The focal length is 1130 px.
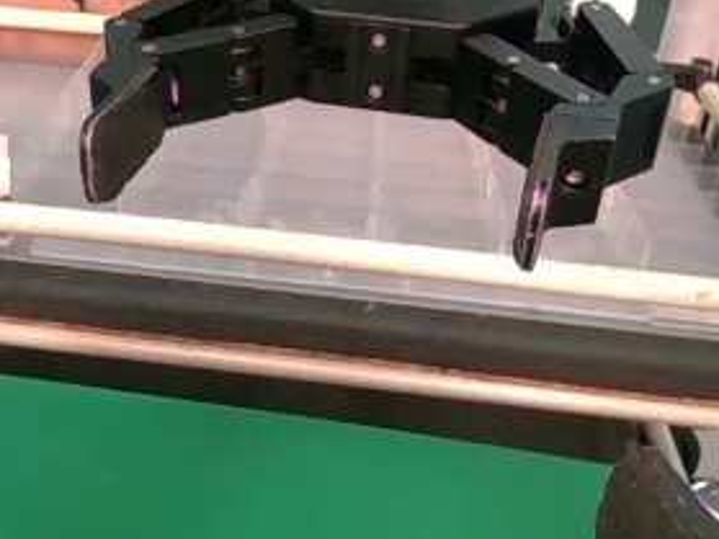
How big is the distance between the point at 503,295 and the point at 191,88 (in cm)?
76.0

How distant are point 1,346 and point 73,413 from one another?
0.932 feet

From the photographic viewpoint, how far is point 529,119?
0.306 m

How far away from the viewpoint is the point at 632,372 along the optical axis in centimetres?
100.4

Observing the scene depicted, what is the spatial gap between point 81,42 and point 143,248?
597 mm

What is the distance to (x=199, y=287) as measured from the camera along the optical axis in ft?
3.279

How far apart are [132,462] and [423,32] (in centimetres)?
46.5

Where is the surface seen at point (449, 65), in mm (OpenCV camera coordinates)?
(23, -54, 323)

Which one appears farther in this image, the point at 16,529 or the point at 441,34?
the point at 16,529

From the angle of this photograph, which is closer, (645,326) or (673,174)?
(645,326)

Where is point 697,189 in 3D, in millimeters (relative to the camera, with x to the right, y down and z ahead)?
(363, -82, 1323)

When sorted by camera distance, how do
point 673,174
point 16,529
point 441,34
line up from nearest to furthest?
point 441,34
point 16,529
point 673,174

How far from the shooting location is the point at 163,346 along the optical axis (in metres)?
0.986

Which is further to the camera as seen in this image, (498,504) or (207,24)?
(498,504)

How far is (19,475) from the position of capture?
0.680 metres

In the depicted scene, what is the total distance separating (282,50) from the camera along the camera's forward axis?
317mm

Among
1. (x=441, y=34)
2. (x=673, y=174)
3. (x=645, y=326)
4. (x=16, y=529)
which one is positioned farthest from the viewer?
(x=673, y=174)

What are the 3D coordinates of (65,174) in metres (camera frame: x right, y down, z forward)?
(-0.299, -0.097, 1.129)

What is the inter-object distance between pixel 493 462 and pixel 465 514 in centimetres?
6.5

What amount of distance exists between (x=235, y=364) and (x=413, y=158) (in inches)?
16.10

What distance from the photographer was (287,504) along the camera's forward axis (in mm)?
700

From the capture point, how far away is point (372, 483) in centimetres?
73.2

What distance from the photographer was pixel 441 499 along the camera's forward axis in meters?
0.727
